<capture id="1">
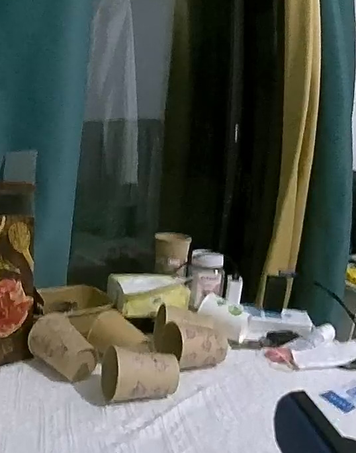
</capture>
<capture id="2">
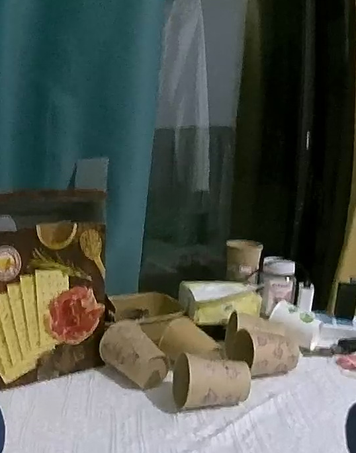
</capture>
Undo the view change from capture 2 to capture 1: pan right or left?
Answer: Left.
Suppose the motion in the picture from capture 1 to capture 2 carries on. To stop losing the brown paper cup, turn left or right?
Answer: Right.
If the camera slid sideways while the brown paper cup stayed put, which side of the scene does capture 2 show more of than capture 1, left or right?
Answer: Left.
